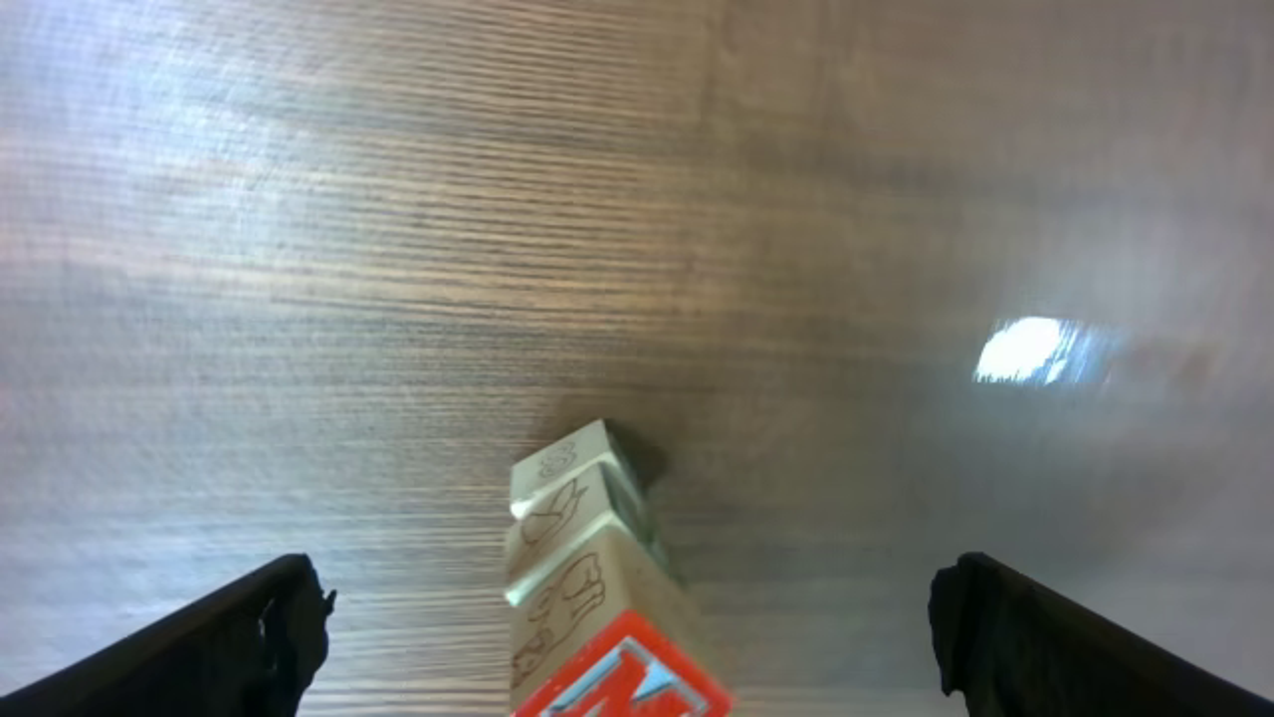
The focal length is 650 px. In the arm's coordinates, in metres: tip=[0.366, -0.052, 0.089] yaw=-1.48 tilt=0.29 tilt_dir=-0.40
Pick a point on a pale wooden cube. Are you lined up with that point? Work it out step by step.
Pale wooden cube: pixel (586, 449)
Going straight down, the gripper lands at: (588, 403)
Gap right in the picture ≈ -0.002 m
Gap up in the picture ≈ -0.008 m
Picture right, in the arm's axes = (cos(yaw), sin(yaw)) = (cos(-1.48), sin(-1.48)) = (0.091, -0.996)
Picture up, in the arm's axes = (-sin(yaw), cos(yaw)) = (0.996, 0.091)
Move = gap right × picture right + gap up × picture up = -0.002 × (0.091, -0.996) + (-0.008) × (0.996, 0.091) = (-0.008, 0.001) m
Goal = tip + move = (0.366, -0.052) + (-0.008, 0.001) = (0.358, -0.051) m
Length of the move = √((-0.008)² + 0.001²) = 0.008 m
Lined up (within 0.02 m)? 0.008 < 0.02, so yes
